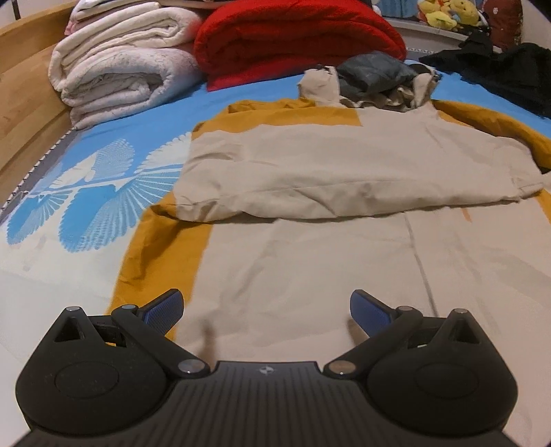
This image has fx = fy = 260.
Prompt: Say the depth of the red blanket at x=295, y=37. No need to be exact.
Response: 50 cm

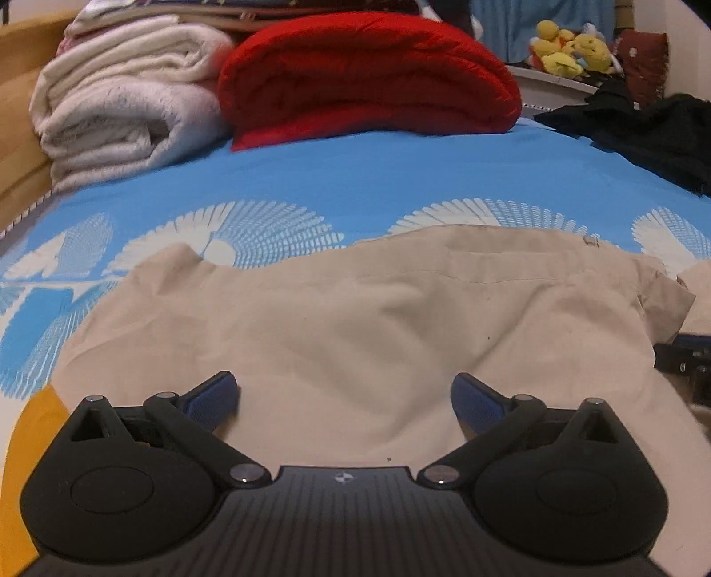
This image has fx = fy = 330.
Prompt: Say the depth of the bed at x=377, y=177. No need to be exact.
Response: 37 cm

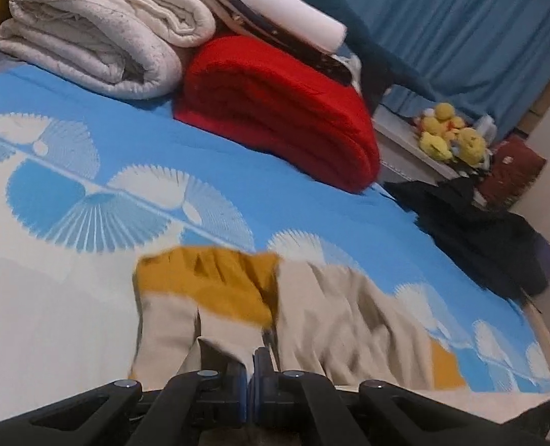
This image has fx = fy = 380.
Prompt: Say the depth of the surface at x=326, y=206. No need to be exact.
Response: 92 cm

